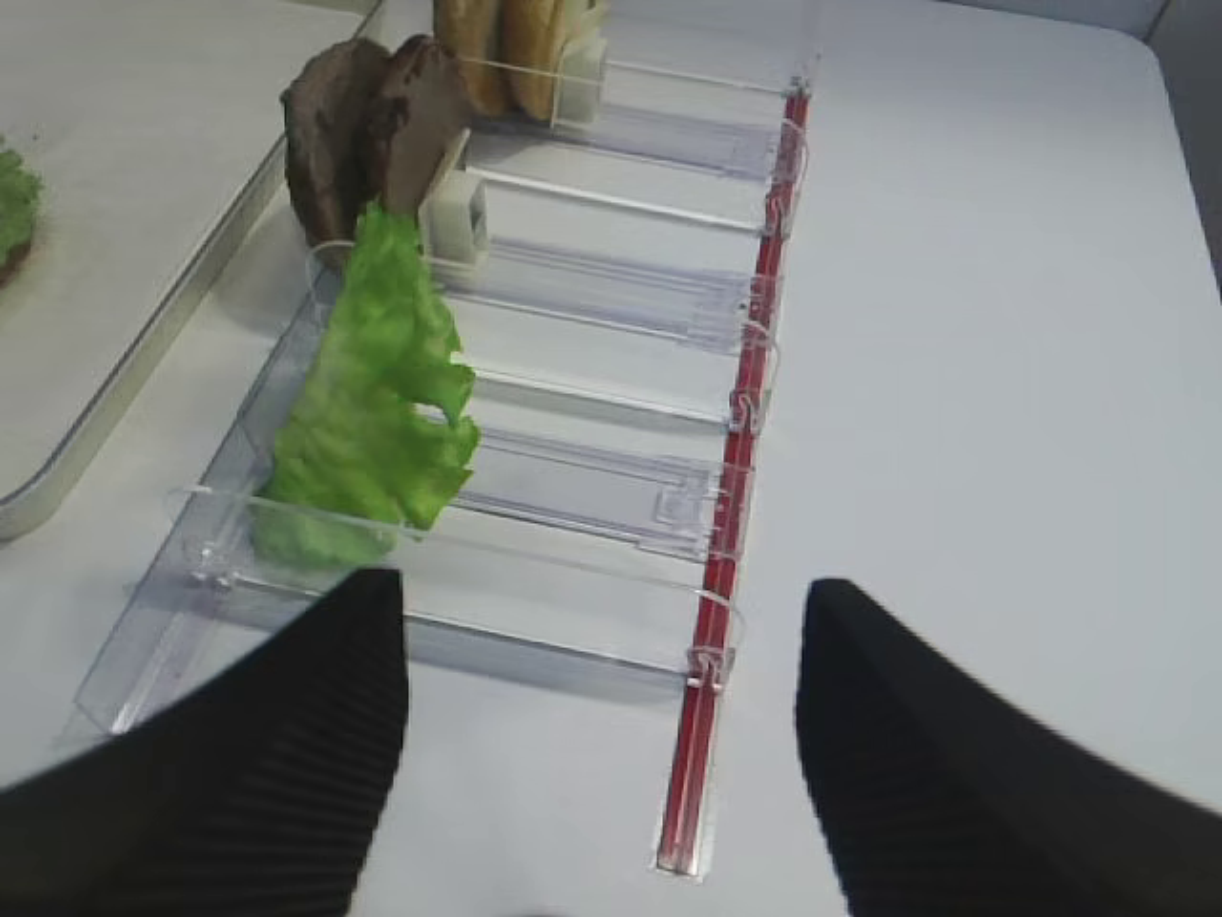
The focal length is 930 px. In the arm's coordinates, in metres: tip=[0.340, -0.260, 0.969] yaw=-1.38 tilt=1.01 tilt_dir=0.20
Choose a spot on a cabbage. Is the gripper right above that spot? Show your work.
Cabbage: pixel (384, 402)
Spot straight below the gripper: (618, 883)
Offset right in the image: about -0.068 m
Offset up in the image: about 0.118 m
Image right, in the arm's axes = (cos(yaw), sin(yaw)) = (cos(-1.38), sin(-1.38)) = (0.190, -0.982)
Image up, in the arm's axes = (-sin(yaw), cos(yaw)) = (0.982, 0.190)
Move = offset right * image right + offset up * image up = -0.068 * (0.190, -0.982) + 0.118 * (0.982, 0.190) = (0.103, 0.089) m
New position = tip + move = (0.340, -0.260) + (0.103, 0.089) = (0.443, -0.171) m
Distance to move = sqrt(0.103^2 + 0.089^2) = 0.136 m
Lined up (within 0.02 m)? 0.136 >= 0.02, so no
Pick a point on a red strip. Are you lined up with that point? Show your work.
Red strip: pixel (736, 497)
Spot straight below the gripper: (618, 883)
Offset right in the image: about 0.044 m
Offset up in the image: about 0.129 m
Image right, in the arm's axes = (cos(yaw), sin(yaw)) = (cos(-1.38), sin(-1.38)) = (0.190, -0.982)
Image up, in the arm's axes = (-sin(yaw), cos(yaw)) = (0.982, 0.190)
Move = offset right * image right + offset up * image up = 0.044 * (0.190, -0.982) + 0.129 * (0.982, 0.190) = (0.135, -0.019) m
New position = tip + move = (0.340, -0.260) + (0.135, -0.019) = (0.475, -0.279) m
Distance to move = sqrt(0.135^2 + (-0.019)^2) = 0.136 m
Lined up (within 0.02 m)? 0.136 >= 0.02, so no
